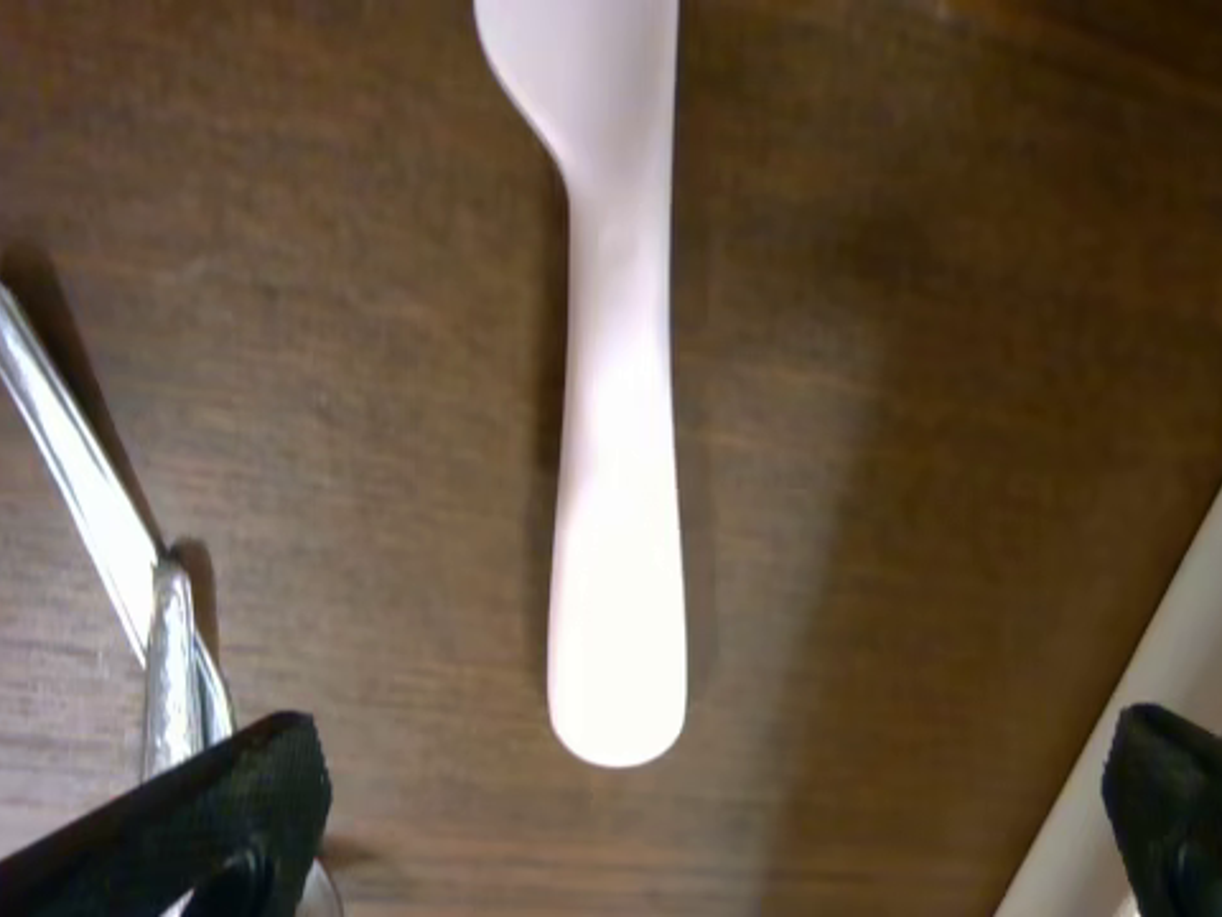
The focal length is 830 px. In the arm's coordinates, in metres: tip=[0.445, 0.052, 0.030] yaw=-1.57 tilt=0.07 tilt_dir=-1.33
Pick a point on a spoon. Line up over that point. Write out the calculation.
Spoon: pixel (581, 52)
Where the gripper would land: (698, 568)
Gap right in the image ~ -0.014 m
Gap up in the image ~ 0.073 m
Image right, in the arm's axes = (cos(yaw), sin(yaw)) = (cos(-1.57), sin(-1.57)) = (0.001, -1.000)
Image up, in the arm's axes = (-sin(yaw), cos(yaw)) = (1.000, 0.001)
Move = gap right * image right + gap up * image up = -0.014 * (0.001, -1.000) + 0.073 * (1.000, 0.001) = (0.073, 0.014) m
Goal = tip + move = (0.445, 0.052) + (0.073, 0.014) = (0.518, 0.066) m
Length of the move = sqrt(0.073**2 + 0.014**2) = 0.074 m
Lined up before the move (within 0.02 m)? 0.074 >= 0.02, so no
